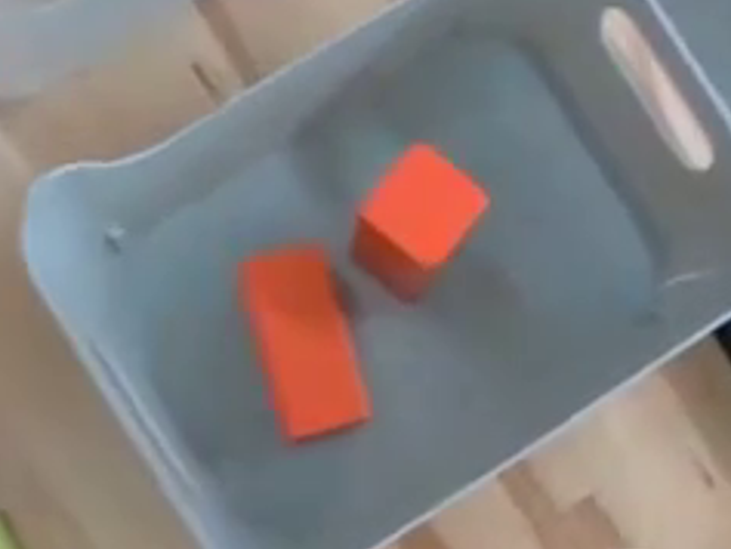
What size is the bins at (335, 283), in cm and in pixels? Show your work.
Physical size ≈ 20.6 cm
Edges: (122, 418), (690, 59)
Size in pixels = √((690 - 122)² + (418 - 59)²) = 672 px
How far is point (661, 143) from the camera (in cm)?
33.2
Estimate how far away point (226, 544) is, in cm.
30.5
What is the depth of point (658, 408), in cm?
37.4
